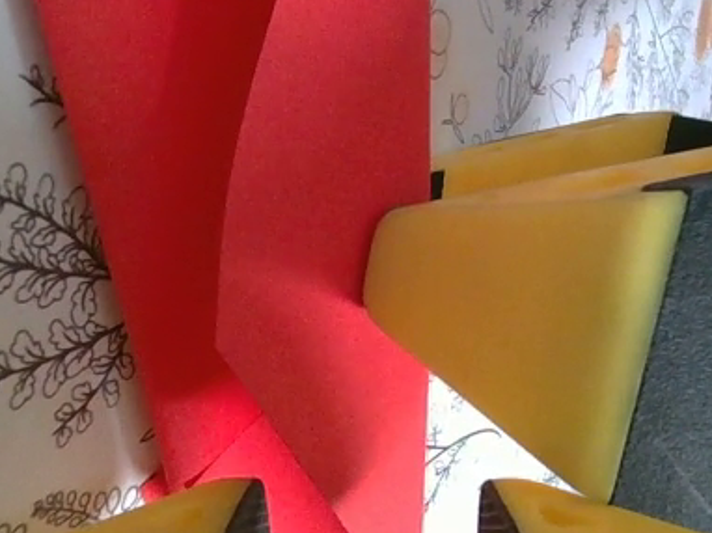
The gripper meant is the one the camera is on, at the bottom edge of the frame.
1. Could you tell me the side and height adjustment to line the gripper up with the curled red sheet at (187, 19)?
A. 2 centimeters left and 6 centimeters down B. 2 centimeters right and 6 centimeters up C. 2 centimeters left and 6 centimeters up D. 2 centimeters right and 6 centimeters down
C
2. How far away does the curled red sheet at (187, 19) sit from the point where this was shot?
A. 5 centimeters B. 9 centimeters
B
